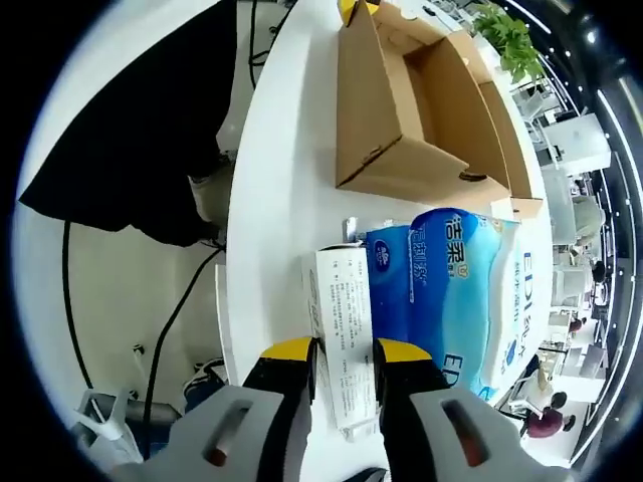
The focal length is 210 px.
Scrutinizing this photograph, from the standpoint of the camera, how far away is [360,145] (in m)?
0.139

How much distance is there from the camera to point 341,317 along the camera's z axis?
0.103m

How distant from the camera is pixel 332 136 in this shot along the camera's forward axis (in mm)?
184

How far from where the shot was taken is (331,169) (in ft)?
0.595

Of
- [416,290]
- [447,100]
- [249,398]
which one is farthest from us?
[447,100]

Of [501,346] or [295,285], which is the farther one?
[295,285]

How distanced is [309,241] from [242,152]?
3.75 inches

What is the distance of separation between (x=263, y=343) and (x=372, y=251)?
0.113 metres

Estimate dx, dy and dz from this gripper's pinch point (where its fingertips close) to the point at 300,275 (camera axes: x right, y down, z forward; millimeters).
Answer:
(-41, -32, 36)

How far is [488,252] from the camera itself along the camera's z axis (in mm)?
85

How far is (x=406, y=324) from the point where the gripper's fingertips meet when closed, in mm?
33

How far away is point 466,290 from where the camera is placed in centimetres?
8.8

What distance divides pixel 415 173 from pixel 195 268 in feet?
2.886

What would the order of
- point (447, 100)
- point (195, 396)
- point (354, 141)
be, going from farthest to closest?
1. point (195, 396)
2. point (447, 100)
3. point (354, 141)

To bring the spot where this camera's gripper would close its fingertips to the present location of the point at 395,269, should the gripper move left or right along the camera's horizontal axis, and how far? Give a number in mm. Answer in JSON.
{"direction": "right", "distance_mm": 27}

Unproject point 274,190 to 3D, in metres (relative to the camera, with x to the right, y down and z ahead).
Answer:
(-0.051, -0.045, 0.160)

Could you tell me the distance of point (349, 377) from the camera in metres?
0.098

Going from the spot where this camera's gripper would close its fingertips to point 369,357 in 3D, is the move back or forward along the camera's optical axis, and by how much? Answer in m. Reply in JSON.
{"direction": "back", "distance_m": 0.025}

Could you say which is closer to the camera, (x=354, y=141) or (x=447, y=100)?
(x=354, y=141)

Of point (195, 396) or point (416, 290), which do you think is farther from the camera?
point (195, 396)

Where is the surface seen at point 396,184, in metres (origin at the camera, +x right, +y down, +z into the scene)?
(0.048, -0.052, 0.167)

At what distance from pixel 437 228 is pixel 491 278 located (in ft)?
0.129

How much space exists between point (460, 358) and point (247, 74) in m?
1.422

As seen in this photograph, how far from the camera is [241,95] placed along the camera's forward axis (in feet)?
2.692

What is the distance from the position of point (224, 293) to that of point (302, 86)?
21.8 cm

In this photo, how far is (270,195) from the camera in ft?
0.519

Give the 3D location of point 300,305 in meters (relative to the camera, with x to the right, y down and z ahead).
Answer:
(-0.030, 0.047, 0.161)
